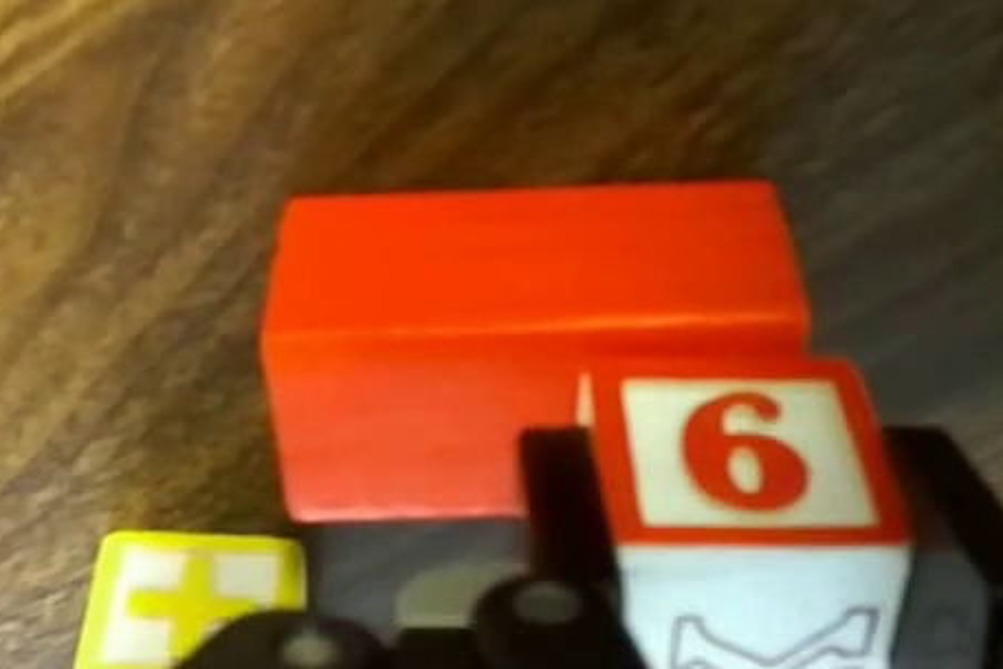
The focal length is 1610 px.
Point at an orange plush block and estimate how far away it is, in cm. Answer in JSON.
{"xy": [449, 293], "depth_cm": 17.6}
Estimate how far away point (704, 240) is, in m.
0.18
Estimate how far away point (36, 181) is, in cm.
19.7
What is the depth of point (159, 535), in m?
0.23
